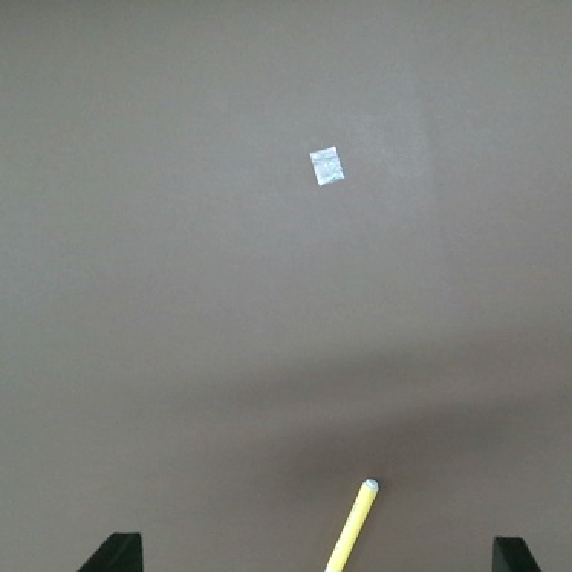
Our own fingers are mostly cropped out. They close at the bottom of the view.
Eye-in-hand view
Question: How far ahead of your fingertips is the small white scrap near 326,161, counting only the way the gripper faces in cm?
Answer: roughly 37.9 cm

